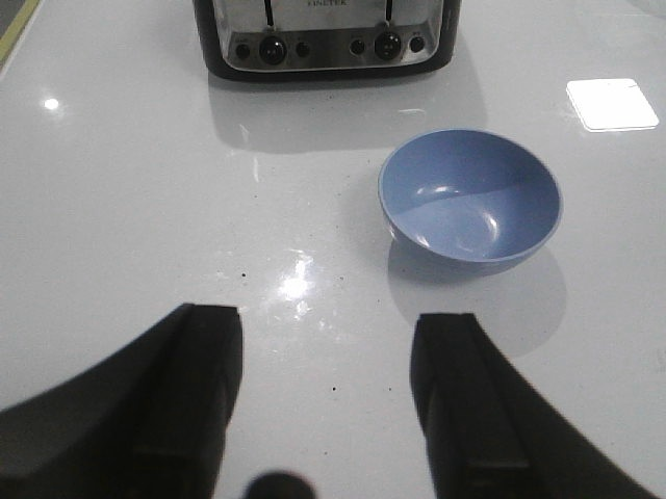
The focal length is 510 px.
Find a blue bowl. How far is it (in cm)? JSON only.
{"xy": [470, 200], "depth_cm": 44.2}
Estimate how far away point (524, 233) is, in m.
0.39
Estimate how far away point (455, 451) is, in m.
0.08
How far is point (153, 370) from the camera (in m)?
0.09
